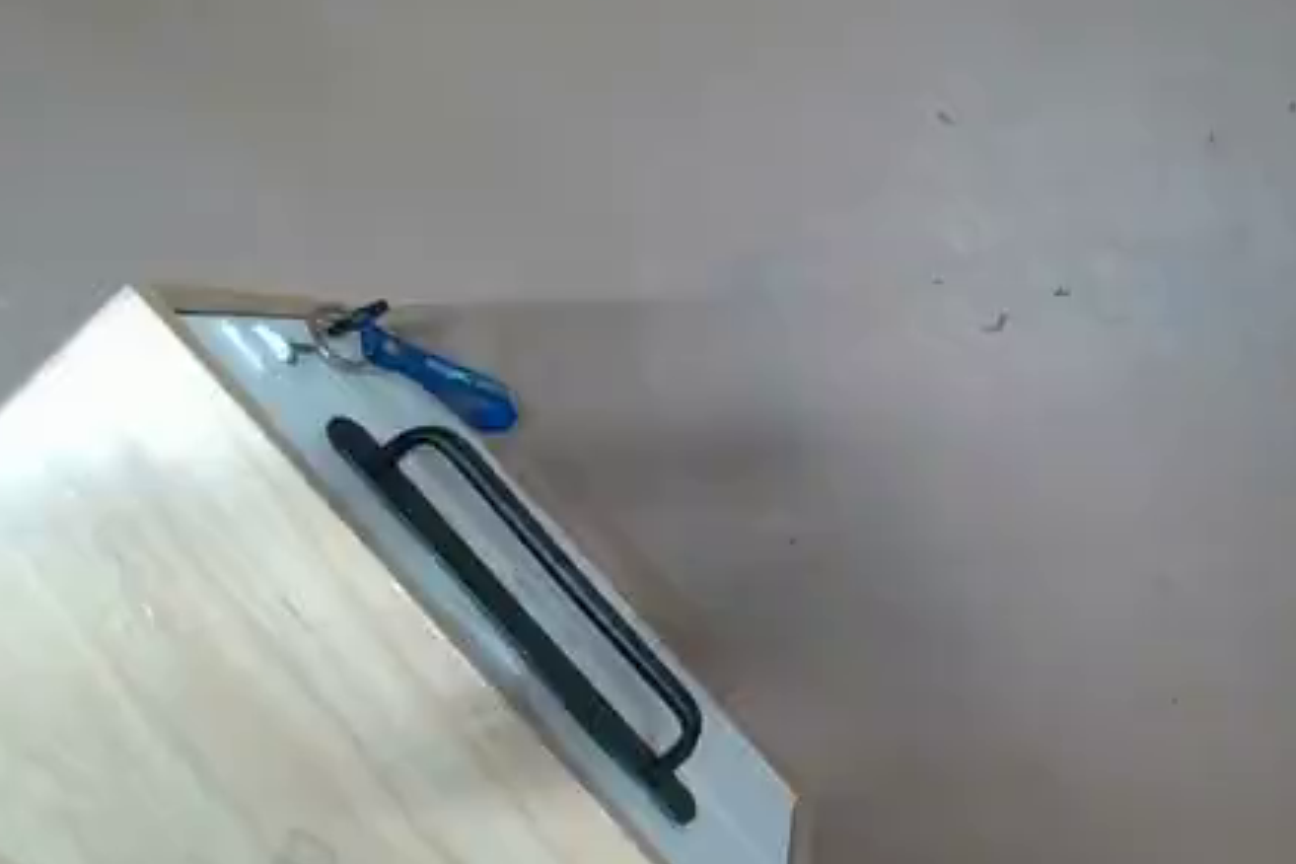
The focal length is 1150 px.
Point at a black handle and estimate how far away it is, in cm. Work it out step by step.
Pixel: (655, 767)
Endpoints: (501, 628), (575, 564)
Size in the image = √((575 − 501)² + (628 − 564)²) = 98 px
True size ≈ 3.7 cm
Depth = focal length × true size ÷ size in the image = 1150 × 3.7 ÷ 98 = 43.4 cm
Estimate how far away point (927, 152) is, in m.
0.563
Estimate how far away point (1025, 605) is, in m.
0.601
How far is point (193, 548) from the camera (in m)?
0.391
